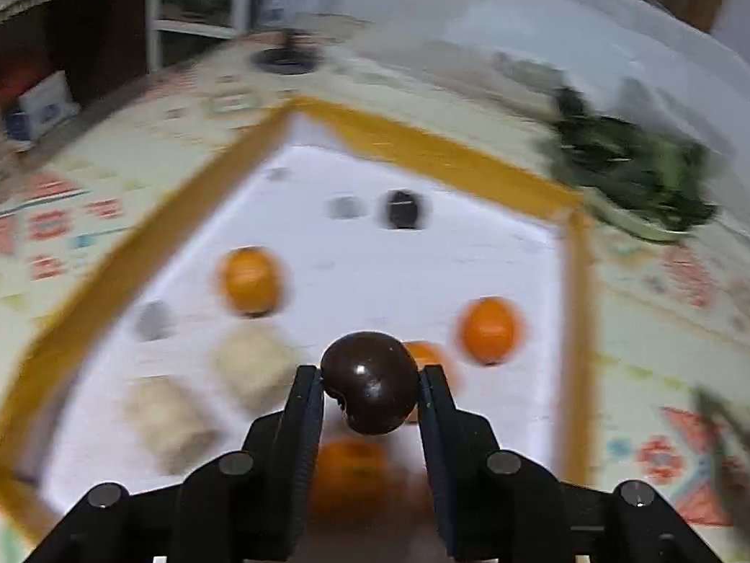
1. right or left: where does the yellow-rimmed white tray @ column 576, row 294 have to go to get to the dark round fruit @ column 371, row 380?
Left.
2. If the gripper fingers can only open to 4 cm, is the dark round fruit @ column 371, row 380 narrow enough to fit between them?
Yes.
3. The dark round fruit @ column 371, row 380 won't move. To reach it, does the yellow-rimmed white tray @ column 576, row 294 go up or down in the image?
Down.
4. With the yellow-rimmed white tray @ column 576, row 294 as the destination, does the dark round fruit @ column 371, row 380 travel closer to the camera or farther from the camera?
Farther.
